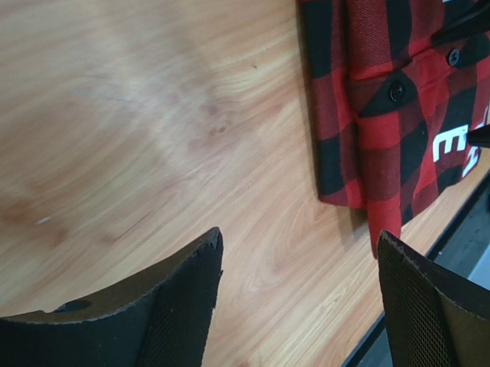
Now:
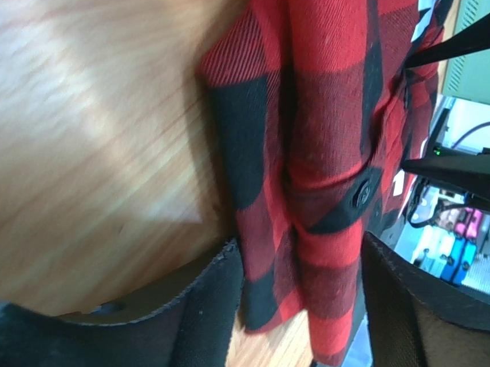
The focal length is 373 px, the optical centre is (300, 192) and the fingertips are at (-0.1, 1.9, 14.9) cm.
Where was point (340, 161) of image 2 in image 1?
[374, 54]
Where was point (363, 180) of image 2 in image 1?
[395, 80]
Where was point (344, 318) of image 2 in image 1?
[390, 202]
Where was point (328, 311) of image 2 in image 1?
[377, 192]
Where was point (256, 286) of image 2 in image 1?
[325, 147]
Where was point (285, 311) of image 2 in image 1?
[350, 193]
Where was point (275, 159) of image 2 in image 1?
[339, 63]
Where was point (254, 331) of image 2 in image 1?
[327, 198]
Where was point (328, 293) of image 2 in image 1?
[375, 173]
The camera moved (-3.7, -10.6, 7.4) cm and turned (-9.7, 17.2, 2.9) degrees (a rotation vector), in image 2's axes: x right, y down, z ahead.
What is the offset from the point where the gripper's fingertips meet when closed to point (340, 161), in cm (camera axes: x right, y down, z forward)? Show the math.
Same point in image 1: (374, 54)
Lens distortion: small
Without the rotation = (374, 54) rotated by (9.7, -17.2, -2.9) degrees = (253, -23)
Disparity in y = -23 - 161 = -184 px
Pixels from centre = -23 - 192 = -215 px
Depth = (focal length · move down - pixels from centre · move ahead) / disparity = (373 · (-10.6) - (-215) · 7.4) / (-184) = (-3953.8 - (-1591)) / (-184) = -2362.8 / (-184) = 12.8 cm
Right of the camera = (x - centre x) · depth / focal length = (340 - 300) · 12.8 / 373 = 1.4 cm
Down from the camera = (y - centre y) · depth / focal length = (161 - 192) · 12.8 / 373 = -1.1 cm
Offset = (right, down, depth) - fingertips = (1.4, -1.1, 12.8) - (-0.1, 1.9, 14.9) = (1.5, -3.0, -2.1) cm
Is that point where the fingertips would close? no
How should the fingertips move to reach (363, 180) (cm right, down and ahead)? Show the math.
Same point in image 1: (395, 80)
Lens distortion: small
Without the rotation = (395, 80) rotated by (9.7, -17.2, -2.9) degrees = (276, 9)
Disparity in y = 9 - 180 = -171 px
Pixels from centre = 9 - 192 = -183 px
Depth = (focal length · move down - pixels from centre · move ahead) / disparity = (373 · (-10.6) - (-183) · 7.4) / (-171) = (-3953.8 - (-1354.2)) / (-171) = -2599.6 / (-171) = 15.2 cm
Right of the camera = (x - centre x) · depth / focal length = (363 - 300) · 15.2 / 373 = 2.6 cm
Down from the camera = (y - centre y) · depth / focal length = (180 - 192) · 15.2 / 373 = -0.5 cm
Offset = (right, down, depth) - fingertips = (2.6, -0.5, 15.2) - (-0.1, 1.9, 14.9) = (2.7, -2.4, 0.3) cm
Is that point where the fingertips would close? no
